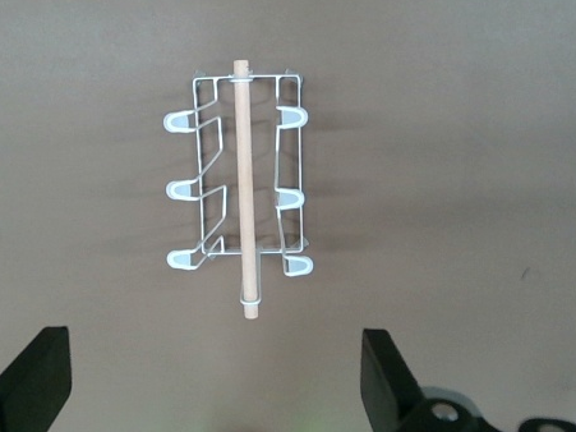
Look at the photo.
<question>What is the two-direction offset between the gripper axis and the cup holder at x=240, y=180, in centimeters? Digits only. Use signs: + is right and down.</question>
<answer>[0.4, -2.7]</answer>
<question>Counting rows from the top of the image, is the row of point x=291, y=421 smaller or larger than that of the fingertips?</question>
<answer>larger</answer>
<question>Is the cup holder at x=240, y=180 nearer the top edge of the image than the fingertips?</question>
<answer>yes</answer>
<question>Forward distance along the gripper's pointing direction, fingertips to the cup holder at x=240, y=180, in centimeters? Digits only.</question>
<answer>30.3</answer>
